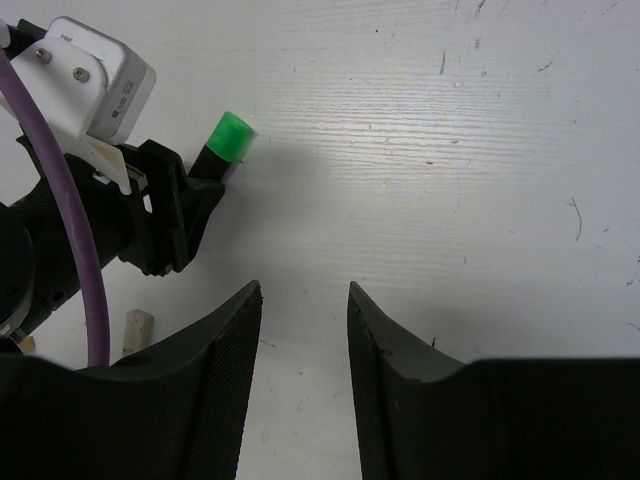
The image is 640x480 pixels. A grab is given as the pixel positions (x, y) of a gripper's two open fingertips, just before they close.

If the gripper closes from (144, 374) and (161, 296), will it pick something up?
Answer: No

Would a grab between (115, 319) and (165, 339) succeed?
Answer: Yes

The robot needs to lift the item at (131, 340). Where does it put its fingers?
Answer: [[122, 324], [157, 337]]

